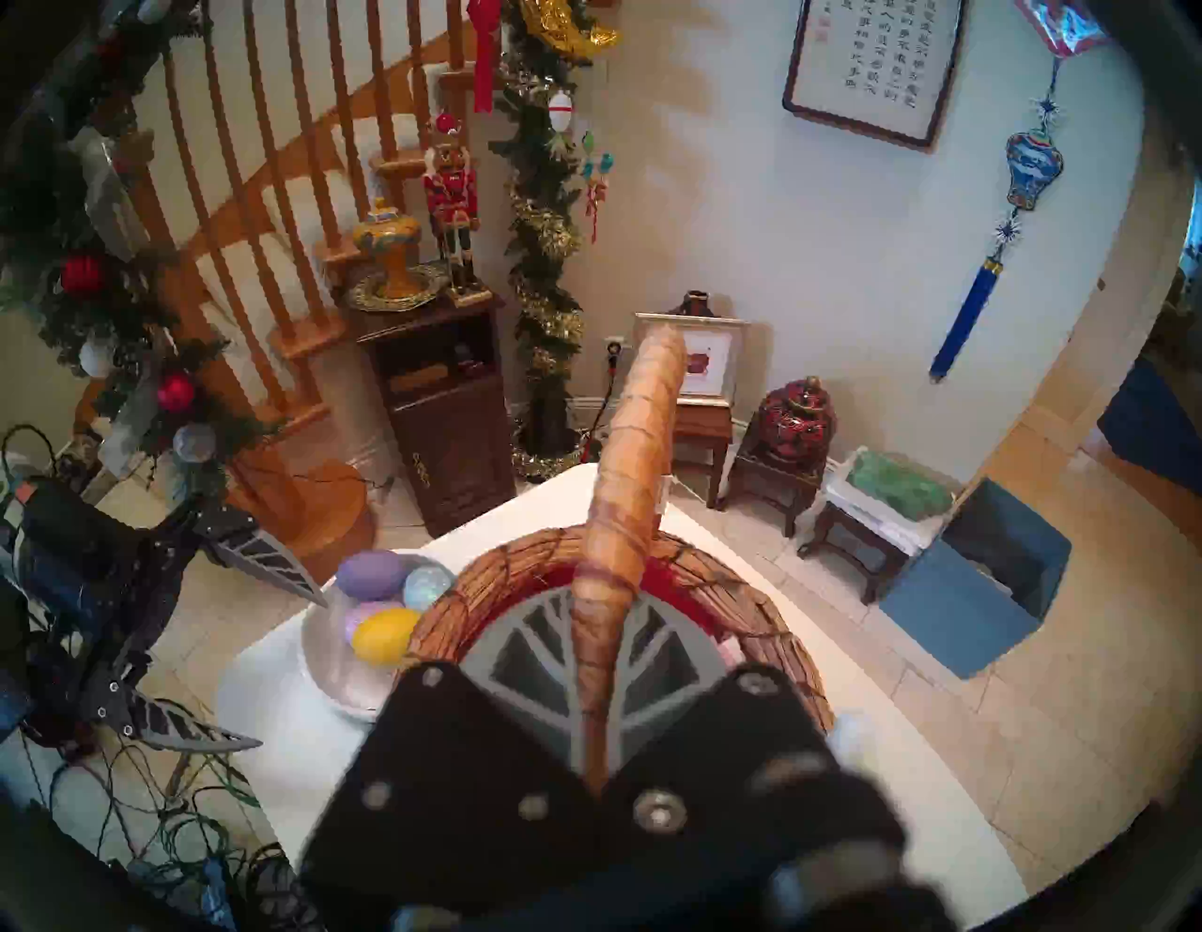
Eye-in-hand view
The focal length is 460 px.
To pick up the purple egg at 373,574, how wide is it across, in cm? 5 centimetres or so.
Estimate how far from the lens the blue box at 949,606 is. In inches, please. Roughly 42 inches from the viewpoint.
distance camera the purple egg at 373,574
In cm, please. Approximately 35 centimetres.
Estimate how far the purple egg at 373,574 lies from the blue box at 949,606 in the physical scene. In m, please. They're about 1.33 metres apart.
